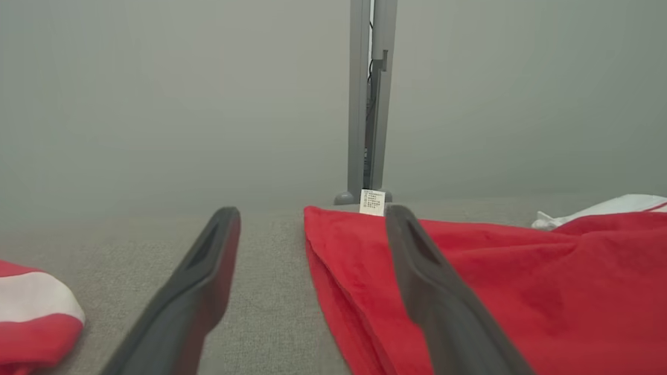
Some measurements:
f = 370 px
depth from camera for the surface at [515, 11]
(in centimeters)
roughly 59.2 cm

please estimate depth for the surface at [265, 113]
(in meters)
roughly 0.622 m

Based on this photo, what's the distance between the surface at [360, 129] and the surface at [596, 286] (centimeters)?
roughly 46.3 cm

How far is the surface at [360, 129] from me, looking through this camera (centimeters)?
roughly 66.0 cm

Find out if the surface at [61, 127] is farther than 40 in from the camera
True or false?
false

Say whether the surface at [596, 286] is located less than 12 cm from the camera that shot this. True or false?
false

